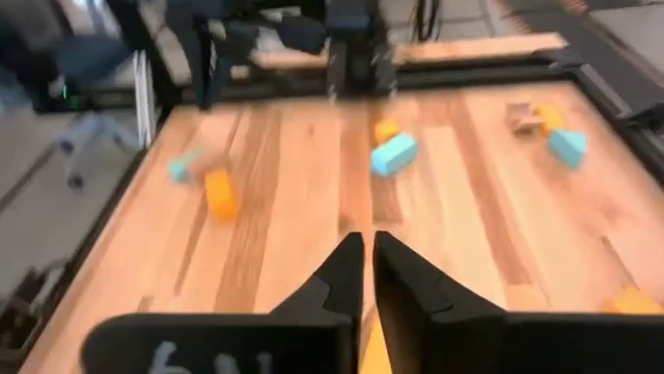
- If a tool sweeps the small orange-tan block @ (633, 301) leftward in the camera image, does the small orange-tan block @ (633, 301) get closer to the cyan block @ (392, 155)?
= yes
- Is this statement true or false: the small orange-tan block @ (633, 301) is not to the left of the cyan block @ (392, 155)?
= true
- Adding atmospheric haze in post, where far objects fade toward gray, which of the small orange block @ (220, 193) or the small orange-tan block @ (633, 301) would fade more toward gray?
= the small orange block
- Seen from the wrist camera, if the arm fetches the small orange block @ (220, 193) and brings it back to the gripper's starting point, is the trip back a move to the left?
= no
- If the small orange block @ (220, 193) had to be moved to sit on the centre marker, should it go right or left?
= right
